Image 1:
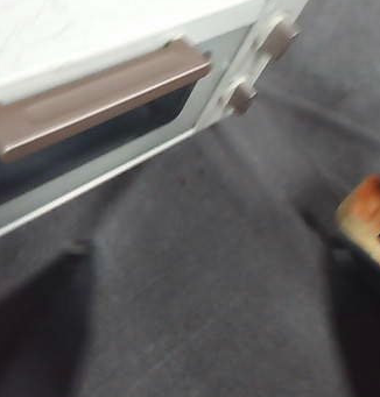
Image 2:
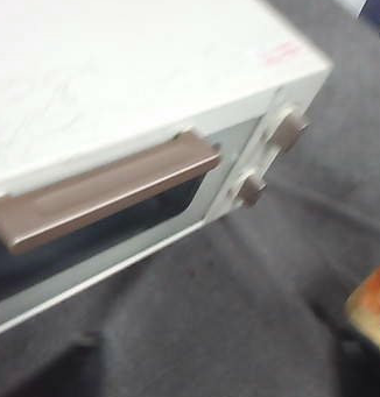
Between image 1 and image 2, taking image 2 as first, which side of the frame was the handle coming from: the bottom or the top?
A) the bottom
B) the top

A) the bottom

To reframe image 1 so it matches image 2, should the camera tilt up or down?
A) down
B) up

B) up

